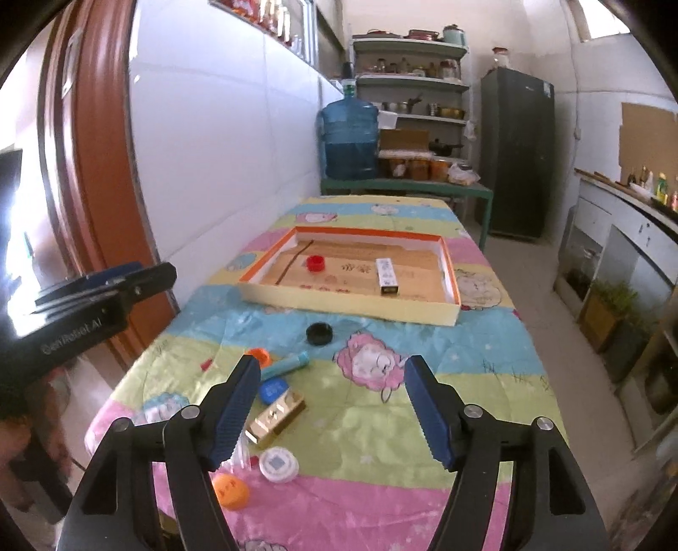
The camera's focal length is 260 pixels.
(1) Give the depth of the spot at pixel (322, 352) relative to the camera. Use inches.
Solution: 11.1 in.
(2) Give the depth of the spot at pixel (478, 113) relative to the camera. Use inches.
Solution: 62.1 in.
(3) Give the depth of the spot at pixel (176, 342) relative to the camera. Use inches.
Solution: 11.6 in.
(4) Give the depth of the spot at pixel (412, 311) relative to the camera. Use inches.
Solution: 12.0 in.
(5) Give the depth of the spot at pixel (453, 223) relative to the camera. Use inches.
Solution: 24.8 in.
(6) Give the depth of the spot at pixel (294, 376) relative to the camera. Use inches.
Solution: 10.0 in.
